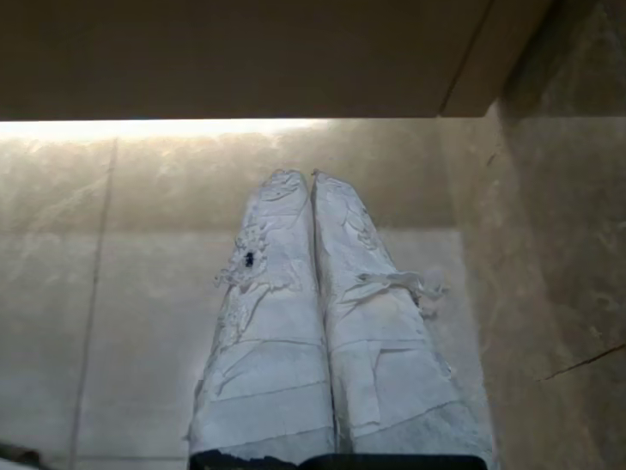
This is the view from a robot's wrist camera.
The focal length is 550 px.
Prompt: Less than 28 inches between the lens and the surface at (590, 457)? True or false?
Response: true

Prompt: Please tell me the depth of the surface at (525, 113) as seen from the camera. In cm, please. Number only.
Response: 65.9

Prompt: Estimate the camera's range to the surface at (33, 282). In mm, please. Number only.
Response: 809

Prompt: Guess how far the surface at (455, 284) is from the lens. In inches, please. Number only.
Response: 34.0

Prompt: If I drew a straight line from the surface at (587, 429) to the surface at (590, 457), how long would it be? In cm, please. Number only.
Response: 2.5

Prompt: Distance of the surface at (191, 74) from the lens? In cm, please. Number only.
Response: 62.8

